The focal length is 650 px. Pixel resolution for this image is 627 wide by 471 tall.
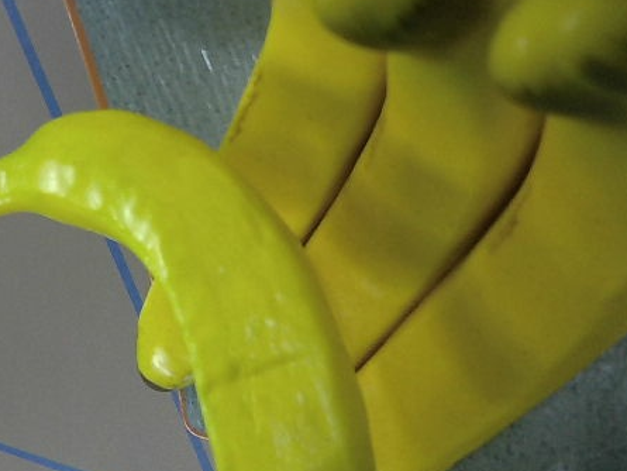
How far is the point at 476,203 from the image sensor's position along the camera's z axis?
0.473 ft

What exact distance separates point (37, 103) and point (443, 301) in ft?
0.891

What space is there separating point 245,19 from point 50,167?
8.1 cm

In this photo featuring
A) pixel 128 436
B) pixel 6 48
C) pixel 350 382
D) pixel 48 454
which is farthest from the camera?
pixel 48 454

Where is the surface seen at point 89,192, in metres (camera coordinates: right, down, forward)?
(-0.043, -0.008, 0.122)

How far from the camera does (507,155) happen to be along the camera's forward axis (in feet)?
0.439

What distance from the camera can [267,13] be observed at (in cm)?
18.1

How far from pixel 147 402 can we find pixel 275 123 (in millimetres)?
295

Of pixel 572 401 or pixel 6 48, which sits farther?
pixel 6 48

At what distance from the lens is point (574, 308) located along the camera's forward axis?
140 millimetres

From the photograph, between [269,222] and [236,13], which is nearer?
[269,222]

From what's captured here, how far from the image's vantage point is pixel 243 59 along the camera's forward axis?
0.614ft

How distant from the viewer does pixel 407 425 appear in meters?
0.178

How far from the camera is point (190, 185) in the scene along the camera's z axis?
117mm

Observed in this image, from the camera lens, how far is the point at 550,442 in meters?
0.184

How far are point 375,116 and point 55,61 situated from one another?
0.228m

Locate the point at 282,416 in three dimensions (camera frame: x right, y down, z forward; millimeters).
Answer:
(-5, 31, 111)

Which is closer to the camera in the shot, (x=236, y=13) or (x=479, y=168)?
(x=479, y=168)

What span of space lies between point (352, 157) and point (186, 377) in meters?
0.099

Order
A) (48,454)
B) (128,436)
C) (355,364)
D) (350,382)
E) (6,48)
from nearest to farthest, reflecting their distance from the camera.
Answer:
(350,382) → (355,364) → (6,48) → (128,436) → (48,454)

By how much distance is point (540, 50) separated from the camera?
0.245 feet

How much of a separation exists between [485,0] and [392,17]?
0.79 inches

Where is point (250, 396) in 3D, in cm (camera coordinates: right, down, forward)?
(-1.1, 2.8, 11.3)
